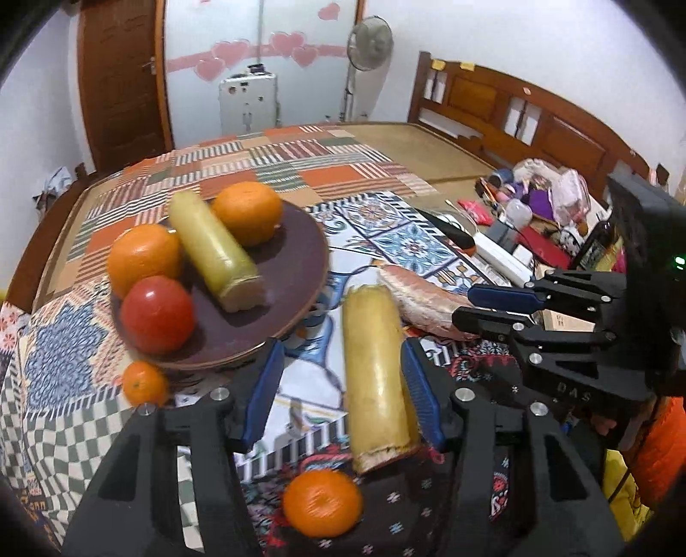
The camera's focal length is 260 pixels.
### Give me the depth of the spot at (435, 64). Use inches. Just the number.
42.9

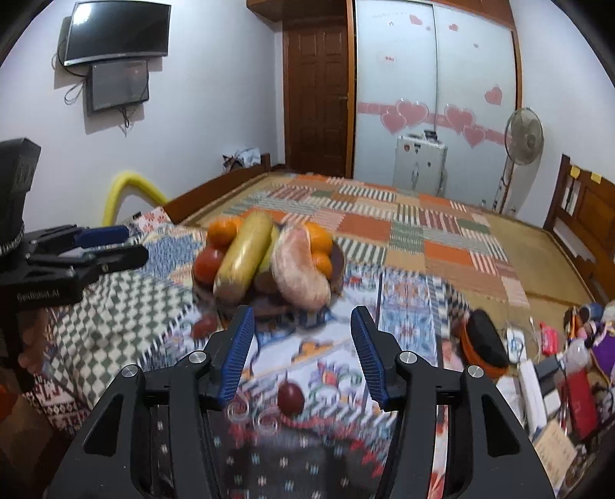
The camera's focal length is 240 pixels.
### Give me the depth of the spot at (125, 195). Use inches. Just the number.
43.1

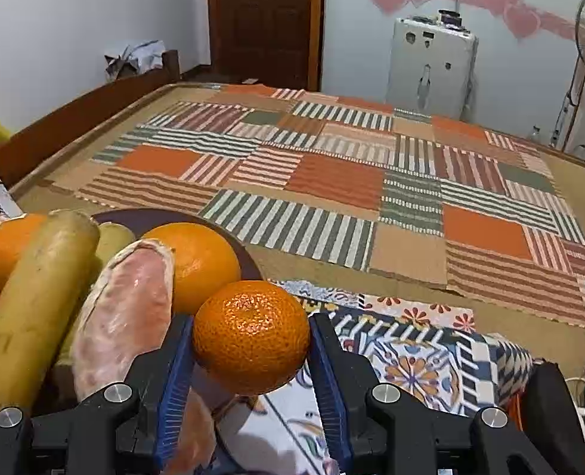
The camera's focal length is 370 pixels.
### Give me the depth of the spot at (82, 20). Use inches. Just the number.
52.8

